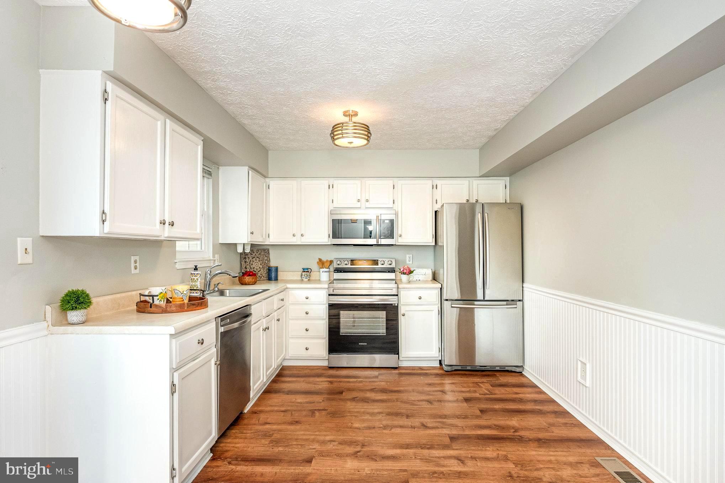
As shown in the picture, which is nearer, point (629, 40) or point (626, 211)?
point (629, 40)

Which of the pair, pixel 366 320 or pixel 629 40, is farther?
pixel 366 320

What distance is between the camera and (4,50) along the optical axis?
1.64 metres

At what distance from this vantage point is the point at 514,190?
14.3 ft

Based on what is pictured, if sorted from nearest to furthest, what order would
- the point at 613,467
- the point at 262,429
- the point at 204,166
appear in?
the point at 613,467 → the point at 262,429 → the point at 204,166

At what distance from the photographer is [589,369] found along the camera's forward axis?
2760 millimetres

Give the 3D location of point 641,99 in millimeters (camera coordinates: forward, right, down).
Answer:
(2160, 1607, -815)

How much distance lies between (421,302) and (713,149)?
2.82m

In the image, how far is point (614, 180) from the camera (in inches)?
100

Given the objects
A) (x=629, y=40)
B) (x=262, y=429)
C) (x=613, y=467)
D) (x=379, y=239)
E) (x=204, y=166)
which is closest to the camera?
(x=629, y=40)

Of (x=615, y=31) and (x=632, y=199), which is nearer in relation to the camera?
(x=615, y=31)

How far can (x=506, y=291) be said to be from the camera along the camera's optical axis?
399cm

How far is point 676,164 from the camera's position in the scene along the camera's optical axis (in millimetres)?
2031

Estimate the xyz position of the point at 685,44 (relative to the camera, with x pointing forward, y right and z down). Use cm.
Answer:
(157, 136, -83)

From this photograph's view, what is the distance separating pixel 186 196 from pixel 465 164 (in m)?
3.20

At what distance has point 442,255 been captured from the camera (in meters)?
4.16

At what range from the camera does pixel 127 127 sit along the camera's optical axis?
1.94 meters

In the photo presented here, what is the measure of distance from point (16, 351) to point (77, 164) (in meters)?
0.88

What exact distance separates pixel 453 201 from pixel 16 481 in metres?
4.20

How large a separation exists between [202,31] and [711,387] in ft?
10.3

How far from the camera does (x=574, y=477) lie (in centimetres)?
214

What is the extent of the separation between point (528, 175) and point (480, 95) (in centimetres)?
142

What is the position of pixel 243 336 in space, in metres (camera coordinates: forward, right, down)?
(2.82, -0.89, 0.71)
